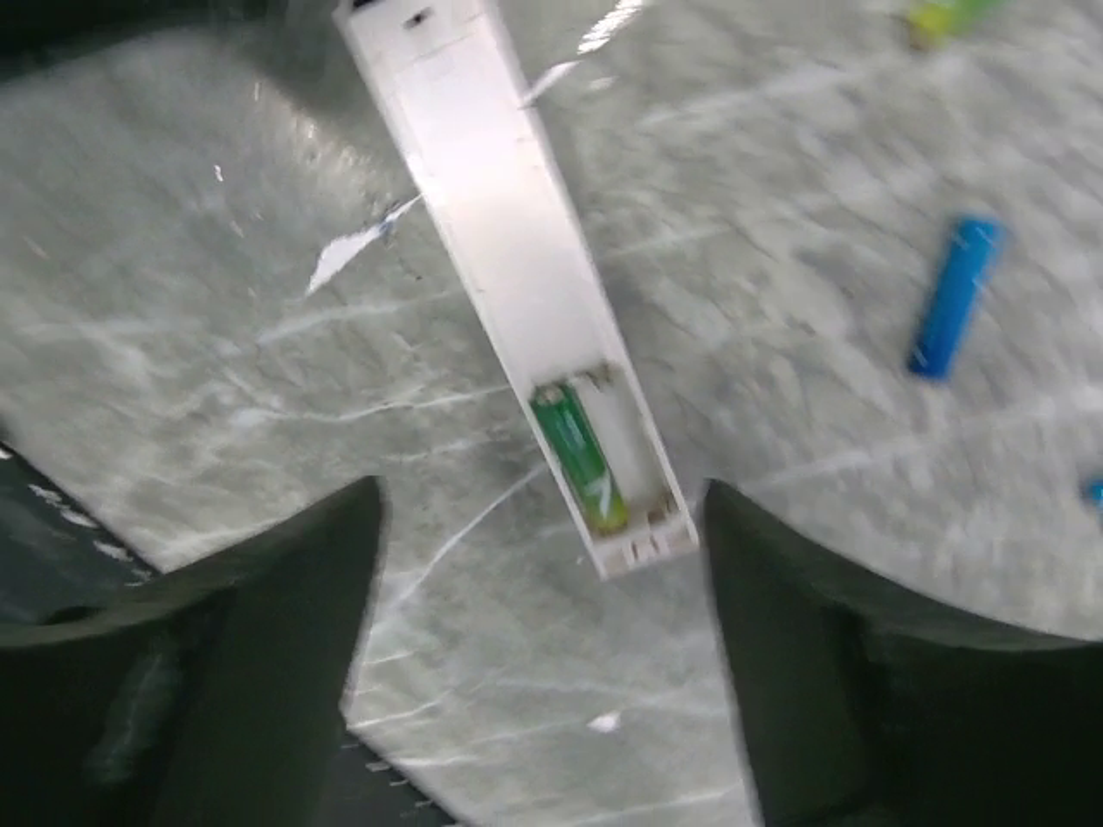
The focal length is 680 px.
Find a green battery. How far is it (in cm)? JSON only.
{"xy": [557, 405], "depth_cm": 16.4}
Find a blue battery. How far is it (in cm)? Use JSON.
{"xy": [978, 236], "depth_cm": 16.7}
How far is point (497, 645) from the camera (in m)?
0.225
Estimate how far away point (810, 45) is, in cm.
15.8
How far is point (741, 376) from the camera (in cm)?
18.9
